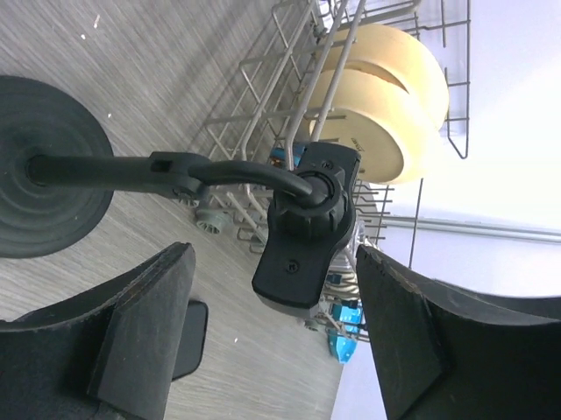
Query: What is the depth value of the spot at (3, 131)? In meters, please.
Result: 0.192
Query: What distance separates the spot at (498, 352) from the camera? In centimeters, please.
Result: 5.5
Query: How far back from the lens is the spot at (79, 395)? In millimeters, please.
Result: 66
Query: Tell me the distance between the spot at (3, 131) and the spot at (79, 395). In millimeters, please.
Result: 191
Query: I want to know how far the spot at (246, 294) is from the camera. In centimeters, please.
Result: 45.2
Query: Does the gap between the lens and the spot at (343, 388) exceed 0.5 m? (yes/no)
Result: Yes
